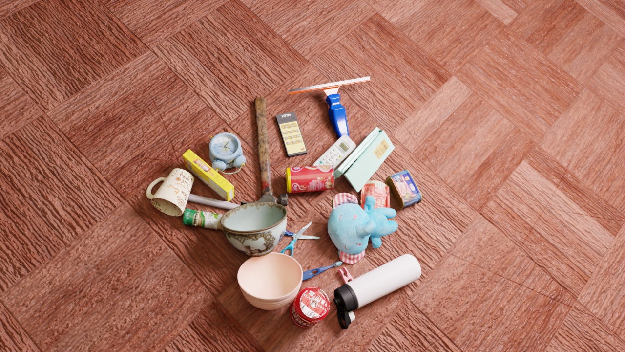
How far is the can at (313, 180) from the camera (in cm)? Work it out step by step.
Edge pixels: (286, 181), (334, 177)
Physical size ≈ 12.7 cm
Size in the image = sqrt((334 - 286)^2 + (181 - 177)^2) = 48 px
Focal length ≈ 450 px
Distance = focal length * physical size / size in the image = 450 * 12.7 / 48 = 119.1 cm
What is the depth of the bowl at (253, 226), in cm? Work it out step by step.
Edge pixels: (220, 222), (286, 222)
Physical size ≈ 15.9 cm
Size in the image = 286 - 220 = 66 px
Distance = focal length * physical size / size in the image = 450 * 15.9 / 66 = 108.4 cm
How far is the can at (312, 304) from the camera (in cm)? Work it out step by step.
Edge pixels: (289, 307), (330, 307)
Physical size ≈ 9.1 cm
Size in the image = 330 - 289 = 41 px
Distance = focal length * physical size / size in the image = 450 * 9.1 / 41 = 99.9 cm
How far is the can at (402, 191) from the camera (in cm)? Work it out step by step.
Edge pixels: (396, 173), (412, 205)
Physical size ≈ 9.8 cm
Size in the image = sqrt((412 - 396)^2 + (205 - 173)^2) = 36 px
Distance = focal length * physical size / size in the image = 450 * 9.8 / 36 = 122.5 cm
